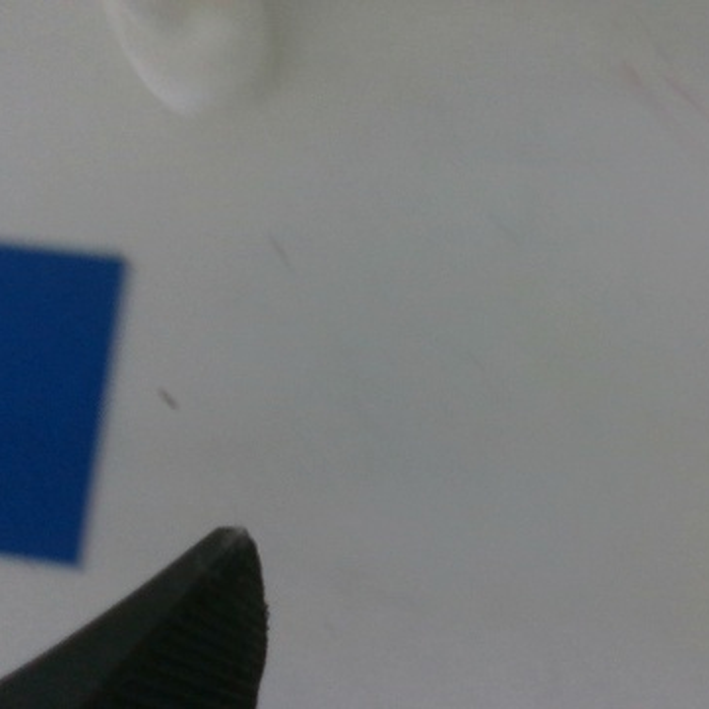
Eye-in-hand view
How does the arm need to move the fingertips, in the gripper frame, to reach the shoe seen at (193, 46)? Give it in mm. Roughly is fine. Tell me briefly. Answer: 109 millimeters left, 67 millimeters up and 231 millimeters forward.
